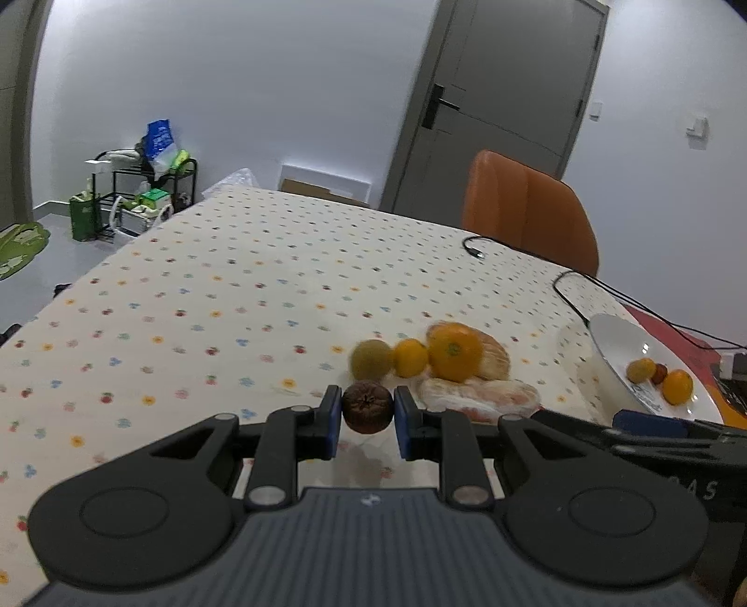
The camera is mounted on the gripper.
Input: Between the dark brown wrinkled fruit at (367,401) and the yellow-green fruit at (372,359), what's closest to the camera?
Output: the dark brown wrinkled fruit
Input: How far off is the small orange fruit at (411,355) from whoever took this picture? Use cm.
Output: 21.7 cm
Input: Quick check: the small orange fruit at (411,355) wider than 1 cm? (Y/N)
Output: Y
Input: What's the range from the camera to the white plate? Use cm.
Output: 32.6 cm
